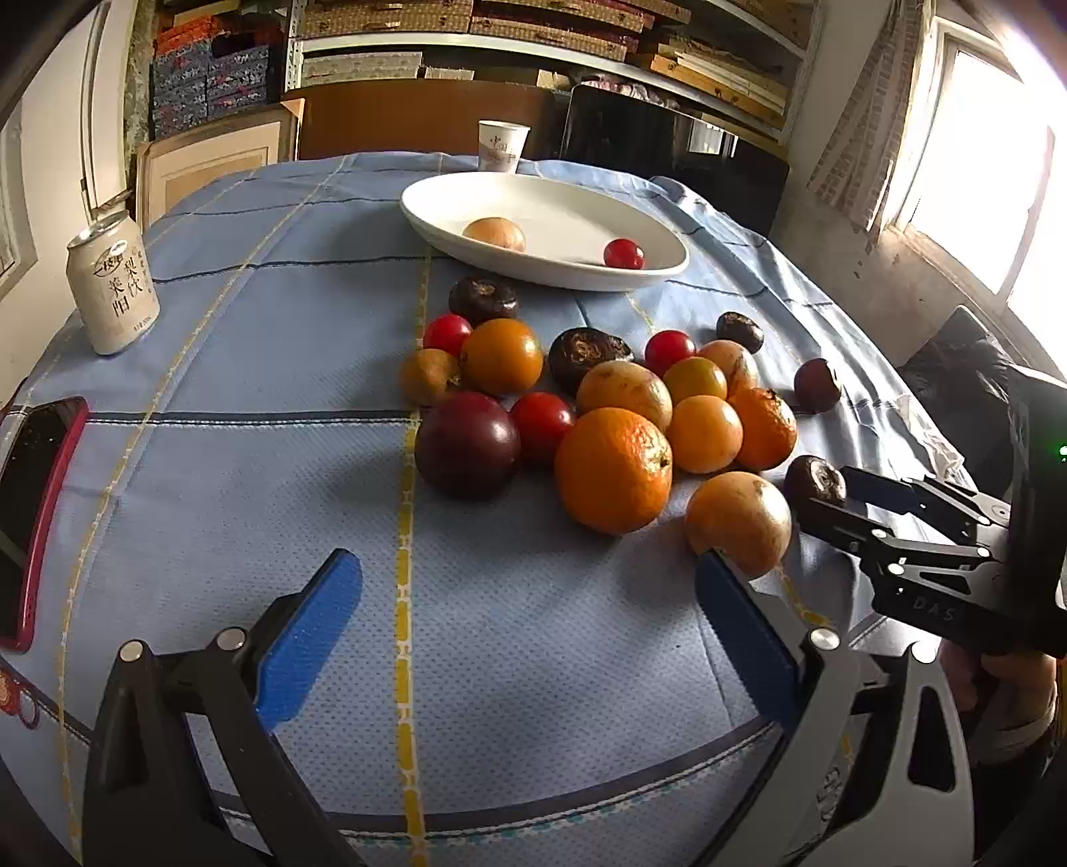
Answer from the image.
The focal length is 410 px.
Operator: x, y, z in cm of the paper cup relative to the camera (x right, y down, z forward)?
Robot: (-3.5, -40.7, 44.8)
